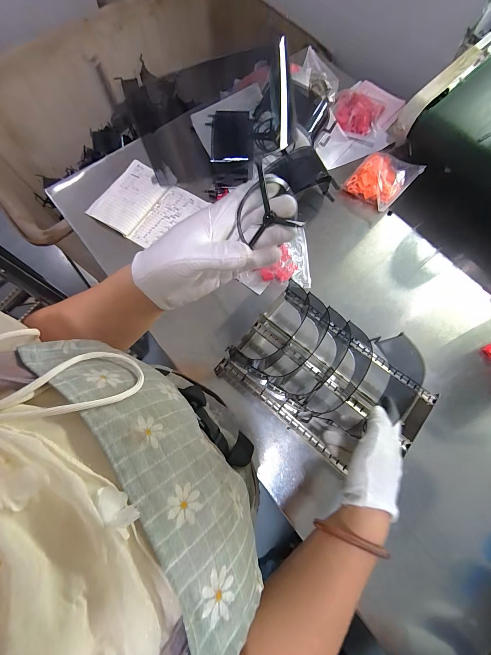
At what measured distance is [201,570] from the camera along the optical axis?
0.169m

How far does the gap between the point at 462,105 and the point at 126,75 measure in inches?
47.03

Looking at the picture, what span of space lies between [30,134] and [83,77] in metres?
0.312

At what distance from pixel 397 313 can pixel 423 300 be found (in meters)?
0.322

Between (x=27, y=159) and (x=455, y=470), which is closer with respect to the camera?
(x=455, y=470)

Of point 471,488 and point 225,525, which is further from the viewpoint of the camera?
point 471,488

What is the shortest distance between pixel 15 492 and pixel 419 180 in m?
0.935

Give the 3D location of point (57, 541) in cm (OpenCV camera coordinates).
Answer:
(-10.4, 11.9, 15.0)

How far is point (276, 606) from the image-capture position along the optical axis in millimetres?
270

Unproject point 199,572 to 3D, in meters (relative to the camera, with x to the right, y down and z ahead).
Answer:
(-0.029, 0.151, 0.168)

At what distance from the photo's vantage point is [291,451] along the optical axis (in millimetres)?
469

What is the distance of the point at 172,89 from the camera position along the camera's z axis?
1.185 meters

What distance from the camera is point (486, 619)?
43.0 centimetres

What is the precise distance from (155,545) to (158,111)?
61.09 inches

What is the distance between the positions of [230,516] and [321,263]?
50.3cm

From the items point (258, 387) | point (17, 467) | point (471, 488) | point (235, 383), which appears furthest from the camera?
point (471, 488)

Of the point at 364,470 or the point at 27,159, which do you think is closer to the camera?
the point at 364,470

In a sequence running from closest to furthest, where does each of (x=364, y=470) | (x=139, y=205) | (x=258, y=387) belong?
(x=364, y=470), (x=258, y=387), (x=139, y=205)

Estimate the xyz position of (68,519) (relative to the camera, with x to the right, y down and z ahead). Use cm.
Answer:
(-9.9, 10.7, 15.1)

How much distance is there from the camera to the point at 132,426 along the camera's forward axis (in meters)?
0.196

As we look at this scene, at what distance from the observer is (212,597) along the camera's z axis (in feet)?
0.549

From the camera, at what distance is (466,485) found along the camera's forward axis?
986 mm

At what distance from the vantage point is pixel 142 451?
0.191 m
